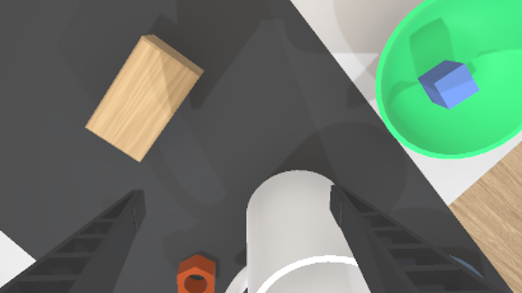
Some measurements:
gripper nearer the block at (144, 97) vs the nut - The block.
sideways alignment to the block at (448, 84) - Right: 11.8cm.
the spot at (423, 100) offset left or right of the jaws - Right: 11.6cm.
